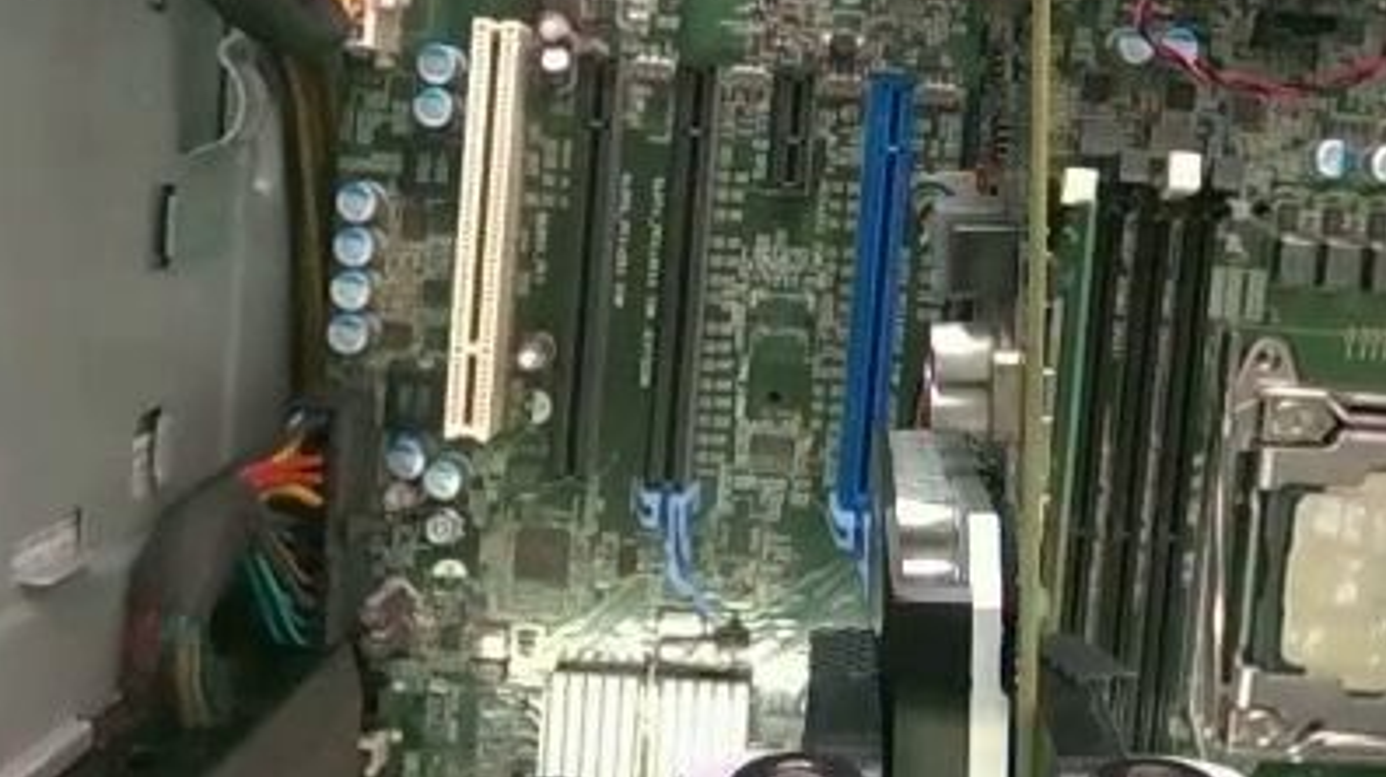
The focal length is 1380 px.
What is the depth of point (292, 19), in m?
0.232
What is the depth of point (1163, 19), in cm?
29.5
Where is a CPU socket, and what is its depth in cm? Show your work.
Location: (1373, 537)
Edge pixels: (1369, 764), (1382, 397)
Size in pixels = sqrt((1382 - 1369)^2 + (764 - 397)^2) = 367 px
True size: about 8.2 cm
Distance = focal length * true size / size in pixels = 1380 * 8.2 / 367 = 30.8 cm
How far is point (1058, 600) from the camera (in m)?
0.300
